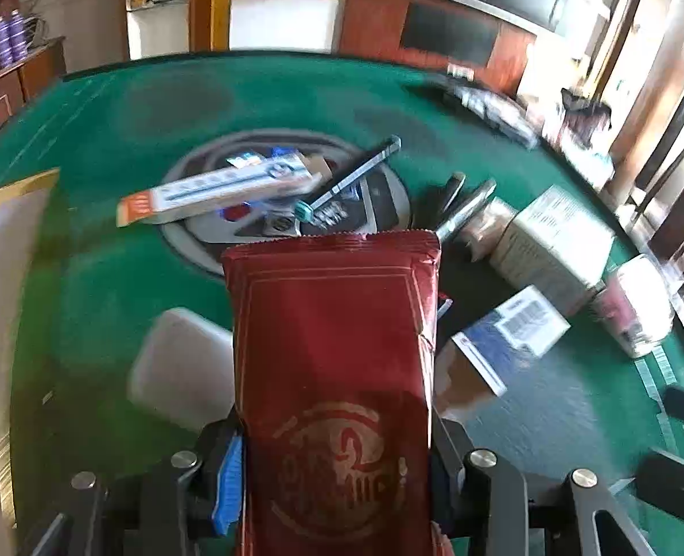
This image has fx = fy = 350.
Identify the one closer to the camera: the spot at pixel x=452, y=483 or the spot at pixel x=245, y=346. the spot at pixel x=452, y=483
Taking depth into account, what's the distance between the spot at pixel x=144, y=416 and the spot at pixel x=452, y=483? about 13.5 centimeters
Which would the camera see as farther away: the spot at pixel x=285, y=116 or the spot at pixel x=477, y=349? the spot at pixel x=285, y=116
Depth check: is the spot at pixel x=377, y=524 in front of the spot at pixel x=84, y=330 from the camera's point of view? yes
please estimate depth for the spot at pixel x=144, y=416 about 13.5 centimeters
Say how far the spot at pixel x=477, y=349 is from the spot at pixel x=285, y=116. about 30.4 centimeters
In three-dimensional space, how far apart are the spot at pixel x=84, y=330 and the spot at pixel x=377, y=524? about 17.4 centimeters
